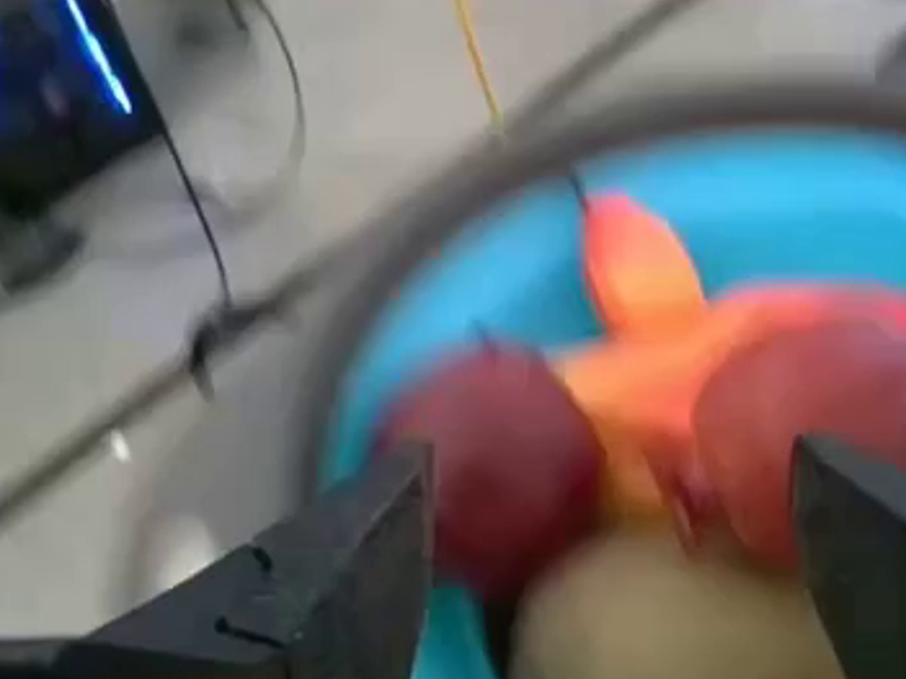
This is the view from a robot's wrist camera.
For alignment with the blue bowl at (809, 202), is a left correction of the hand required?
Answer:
No
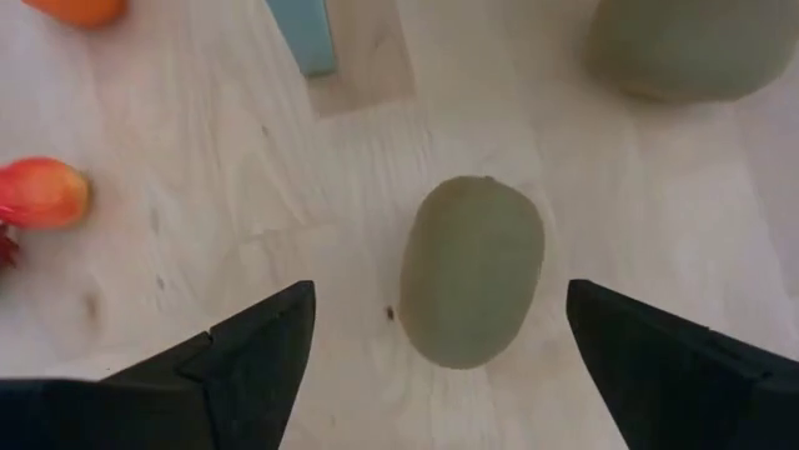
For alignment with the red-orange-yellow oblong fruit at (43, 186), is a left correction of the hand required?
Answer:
Yes
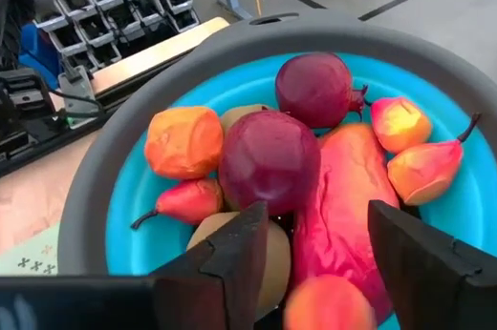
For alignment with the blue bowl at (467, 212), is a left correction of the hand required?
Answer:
No
